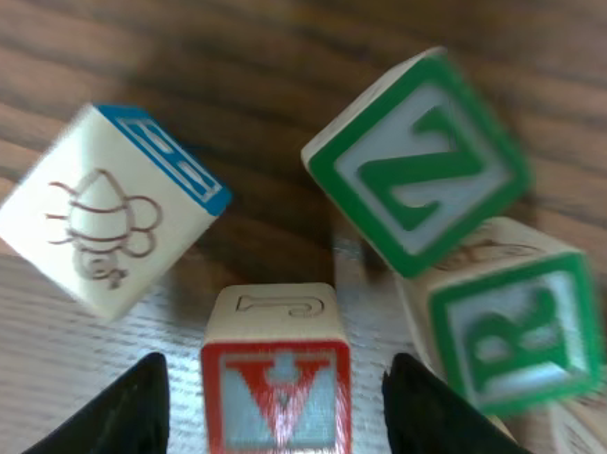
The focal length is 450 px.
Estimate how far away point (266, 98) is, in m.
0.105
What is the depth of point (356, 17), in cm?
10.1
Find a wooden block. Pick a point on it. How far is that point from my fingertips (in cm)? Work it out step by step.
Where the fingertips would meet: at (269, 381), depth ≈ 9.5 cm
Wooden block: at (275, 348), depth ≈ 8.6 cm
Forward = object depth - fingertip depth = 8.6 - 9.5 = -0.9 cm
Right of the fingertips ≈ 0.1 cm
Down from the fingertips ≈ -1.0 cm
Total distance = √(forward² + right² + down²) = √((-0.9)² + 0.1² + (-1.0)²) = 1.3 cm
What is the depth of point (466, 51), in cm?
10.2
